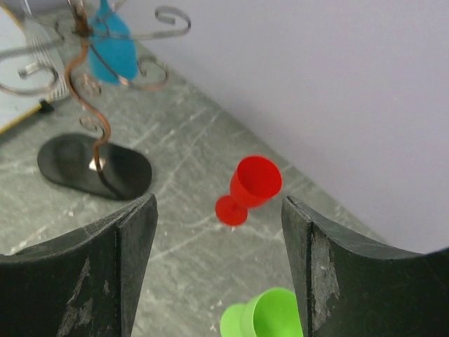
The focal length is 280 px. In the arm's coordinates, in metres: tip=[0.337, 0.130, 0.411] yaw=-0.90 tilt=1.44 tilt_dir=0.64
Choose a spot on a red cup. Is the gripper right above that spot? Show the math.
Red cup: at (256, 182)
Where the gripper would land: (160, 293)
Gap right in the picture ≈ 0.146 m
Gap up in the picture ≈ 0.190 m
Picture right, in the arm's axes = (cos(yaw), sin(yaw)) = (cos(-0.90), sin(-0.90)) = (0.622, -0.783)
Picture up, in the arm's axes = (-sin(yaw), cos(yaw)) = (0.783, 0.622)
Move = gap right × picture right + gap up × picture up = 0.146 × (0.622, -0.783) + 0.190 × (0.783, 0.622) = (0.240, 0.004) m
New position = tip + move = (0.337, 0.130) + (0.240, 0.004) = (0.577, 0.134) m
Length of the move = √(0.240² + 0.004²) = 0.240 m
Lined up (within 0.02 m)? 0.240 ≥ 0.02, so no
